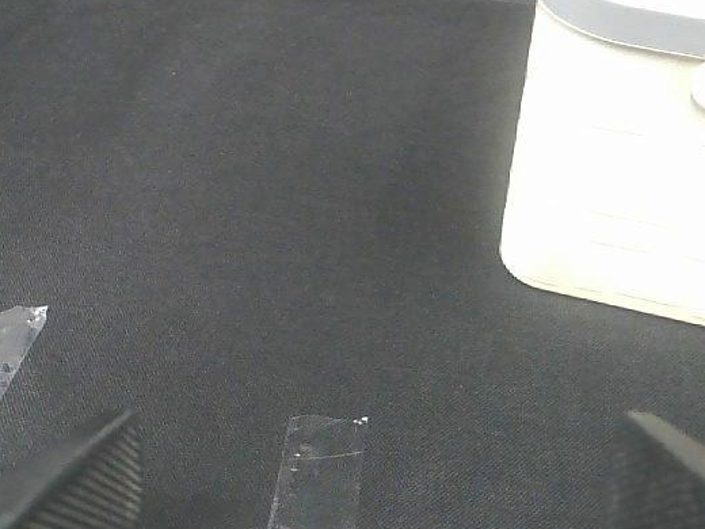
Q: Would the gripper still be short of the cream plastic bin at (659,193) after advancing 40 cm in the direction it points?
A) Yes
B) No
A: B
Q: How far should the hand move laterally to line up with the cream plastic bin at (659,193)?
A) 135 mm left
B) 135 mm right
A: B
